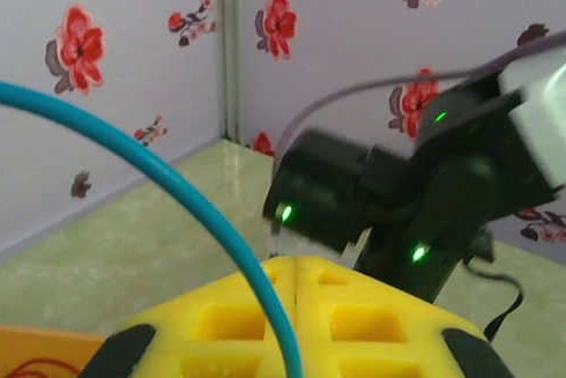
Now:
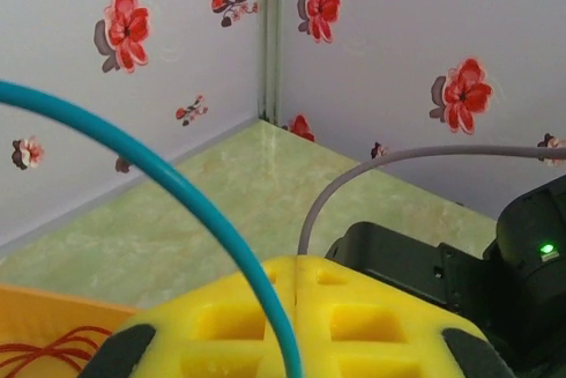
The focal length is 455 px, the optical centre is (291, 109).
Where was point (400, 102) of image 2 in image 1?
[359, 114]
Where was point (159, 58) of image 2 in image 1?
[115, 79]
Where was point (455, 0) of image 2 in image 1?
[407, 12]
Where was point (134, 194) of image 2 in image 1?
[91, 219]
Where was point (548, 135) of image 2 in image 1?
hidden
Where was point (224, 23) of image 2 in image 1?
[182, 43]
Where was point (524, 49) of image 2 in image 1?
[474, 56]
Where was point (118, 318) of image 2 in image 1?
[75, 347]
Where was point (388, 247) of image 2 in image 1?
moved
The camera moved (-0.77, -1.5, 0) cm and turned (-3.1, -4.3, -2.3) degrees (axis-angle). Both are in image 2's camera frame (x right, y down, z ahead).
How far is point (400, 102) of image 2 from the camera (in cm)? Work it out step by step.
Same point in image 1: (359, 114)
Lens distortion: small
Without the rotation = (359, 114) rotated by (3.1, 4.3, 2.3) degrees = (395, 93)
Parallax in y = 93 − 102 = -9 px, too small to triangulate
Estimated depth ≈ 74.3 cm
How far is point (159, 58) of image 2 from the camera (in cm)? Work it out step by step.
Same point in image 1: (115, 79)
Lens distortion: small
Without the rotation = (115, 79) rotated by (3.1, 4.3, 2.3) degrees = (154, 49)
Parallax in y = 49 − 58 = -9 px, too small to triangulate
Estimated depth ≈ 68.5 cm
